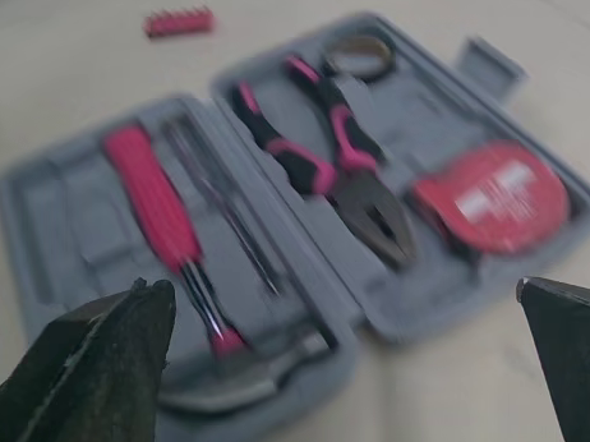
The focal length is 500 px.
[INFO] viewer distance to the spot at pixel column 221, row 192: 26.5 centimetres
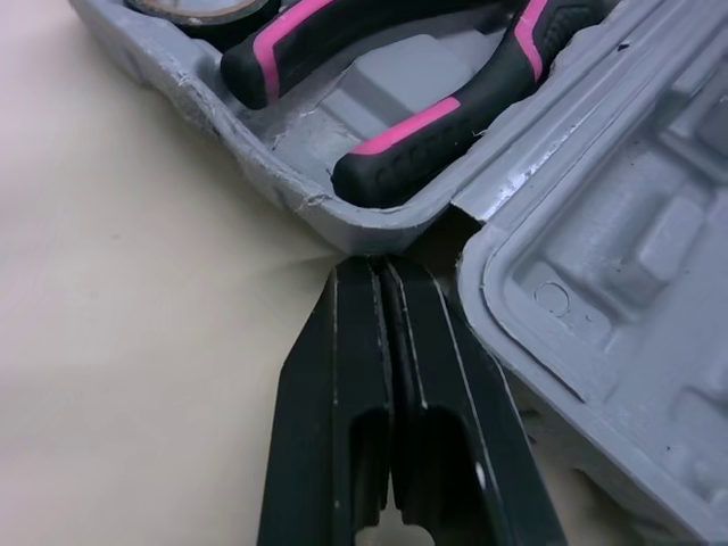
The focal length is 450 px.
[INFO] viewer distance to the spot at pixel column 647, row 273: 10.0 centimetres
